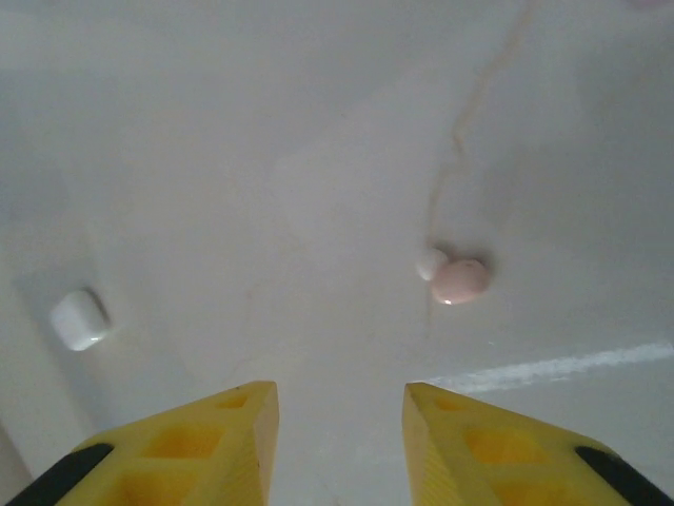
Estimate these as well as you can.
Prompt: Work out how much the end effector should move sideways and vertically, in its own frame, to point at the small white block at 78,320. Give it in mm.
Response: 204 mm to the left; 119 mm down.

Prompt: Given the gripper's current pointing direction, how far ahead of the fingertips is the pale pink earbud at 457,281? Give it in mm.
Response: 65 mm.

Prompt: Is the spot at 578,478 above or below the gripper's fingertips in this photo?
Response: Below.

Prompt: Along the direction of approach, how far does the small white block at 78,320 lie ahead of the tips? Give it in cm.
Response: 19.2 cm.

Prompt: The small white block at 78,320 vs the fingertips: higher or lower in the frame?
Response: Higher.

